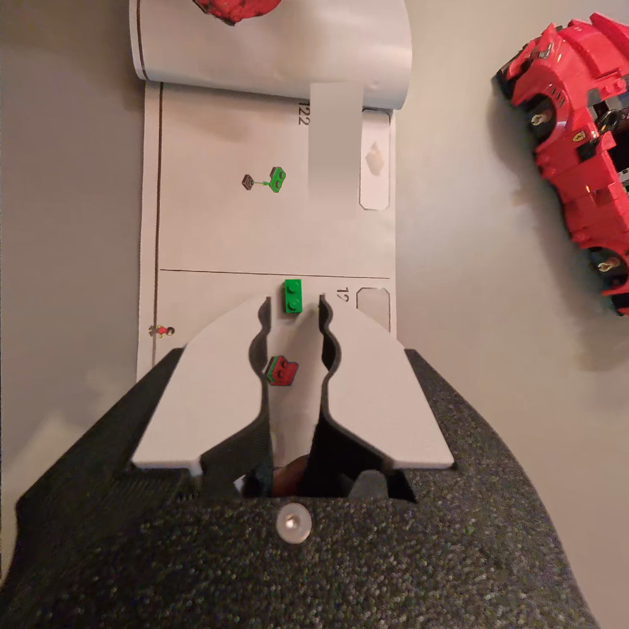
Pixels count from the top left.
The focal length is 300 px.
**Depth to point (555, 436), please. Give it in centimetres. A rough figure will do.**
17 centimetres

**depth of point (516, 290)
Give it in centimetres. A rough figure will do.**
17 centimetres

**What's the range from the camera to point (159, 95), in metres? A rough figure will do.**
0.14 metres

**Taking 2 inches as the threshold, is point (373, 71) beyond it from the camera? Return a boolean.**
true

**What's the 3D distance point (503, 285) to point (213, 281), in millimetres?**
156 millimetres

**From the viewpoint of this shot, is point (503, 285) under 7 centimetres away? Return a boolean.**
false

